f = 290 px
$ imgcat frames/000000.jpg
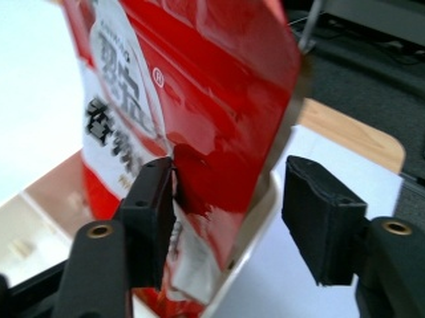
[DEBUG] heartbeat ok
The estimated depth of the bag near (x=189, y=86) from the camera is 0.089 meters.
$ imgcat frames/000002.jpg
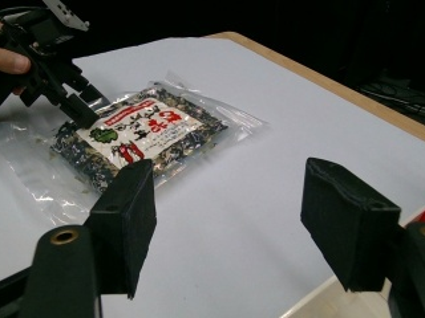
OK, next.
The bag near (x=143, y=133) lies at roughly 0.347 meters from the camera.
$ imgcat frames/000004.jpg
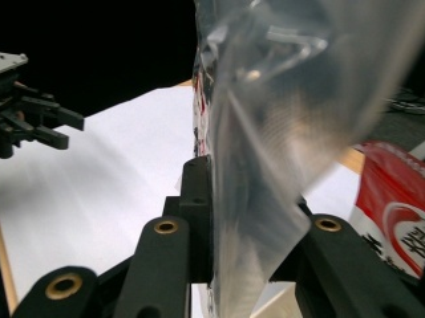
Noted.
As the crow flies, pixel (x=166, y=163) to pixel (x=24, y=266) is 0.259 meters.
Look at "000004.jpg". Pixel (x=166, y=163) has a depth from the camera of 0.517 meters.
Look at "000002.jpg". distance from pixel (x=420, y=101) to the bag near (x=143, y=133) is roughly 2.029 meters
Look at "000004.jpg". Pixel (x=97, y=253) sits 0.384 meters from the camera.
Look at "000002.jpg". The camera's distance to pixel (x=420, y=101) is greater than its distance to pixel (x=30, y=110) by 1.415 meters.
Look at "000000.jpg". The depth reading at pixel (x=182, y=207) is 0.105 meters.
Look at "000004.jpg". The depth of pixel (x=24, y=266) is 0.378 meters.
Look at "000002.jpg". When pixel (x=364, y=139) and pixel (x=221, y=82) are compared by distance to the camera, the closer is pixel (x=364, y=139).
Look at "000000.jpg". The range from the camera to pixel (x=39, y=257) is 0.205 meters.
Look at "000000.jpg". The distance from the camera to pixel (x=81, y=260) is 0.056 meters.
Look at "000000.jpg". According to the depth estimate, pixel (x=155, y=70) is 0.102 meters from the camera.
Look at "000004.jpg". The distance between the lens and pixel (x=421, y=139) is 1.591 meters.
